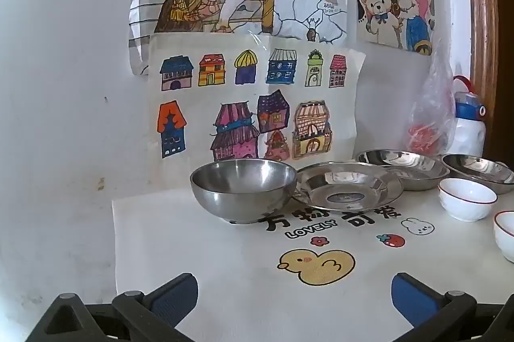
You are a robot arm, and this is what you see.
How wide is the steel bowl @ x=243, y=197 from the gripper's point of view?
a. 10.9 centimeters
b. 2.3 centimeters
c. 5.0 centimeters
d. 23.8 centimeters
a. 10.9 centimeters
How far are the white cloth @ x=254, y=308 and the steel bowl @ x=243, y=197 from each other?
a. 20.0 centimeters
b. 7.0 centimeters
c. 4.2 centimeters
d. 11.9 centimeters
d. 11.9 centimeters
Along the viewing direction, how far away is the steel bowl @ x=243, y=197?
a. 81.4 centimeters
b. 134.1 centimeters
c. 49.4 centimeters
d. 30.0 centimeters
d. 30.0 centimeters
what depth is the white cloth @ x=254, y=308 at
a. 14.2 centimeters
b. 22.3 centimeters
b. 22.3 centimeters
